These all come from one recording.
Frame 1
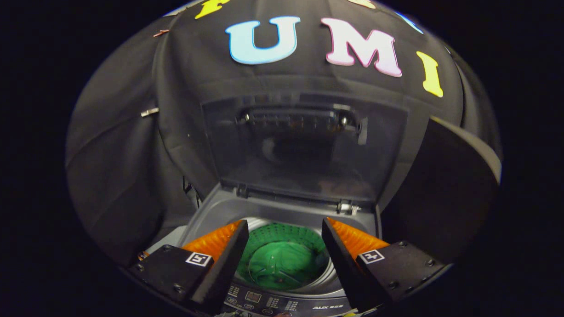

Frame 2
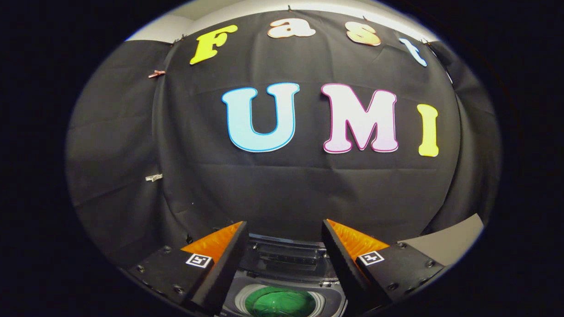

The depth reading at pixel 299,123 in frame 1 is 220 mm.
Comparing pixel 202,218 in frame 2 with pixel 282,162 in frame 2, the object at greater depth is pixel 202,218 in frame 2.
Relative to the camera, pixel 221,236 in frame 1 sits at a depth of 106 mm.
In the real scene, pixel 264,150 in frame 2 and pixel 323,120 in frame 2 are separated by 263 mm, point to point.
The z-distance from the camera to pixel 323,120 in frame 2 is 540 mm.
